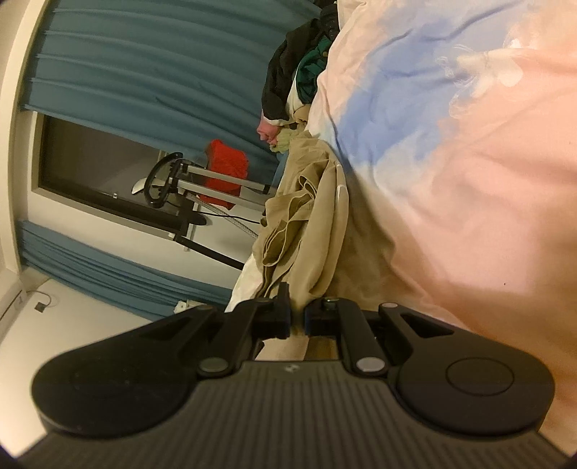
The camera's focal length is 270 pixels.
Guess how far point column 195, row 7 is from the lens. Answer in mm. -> The depth is 1027 mm.
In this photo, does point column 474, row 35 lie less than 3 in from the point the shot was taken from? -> no
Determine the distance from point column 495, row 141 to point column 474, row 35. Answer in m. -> I'd say 0.12 m.
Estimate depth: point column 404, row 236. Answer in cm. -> The camera is 21 cm from point column 404, row 236.
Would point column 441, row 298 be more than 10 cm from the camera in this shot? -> yes
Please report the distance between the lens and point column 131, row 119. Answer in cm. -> About 124 cm.
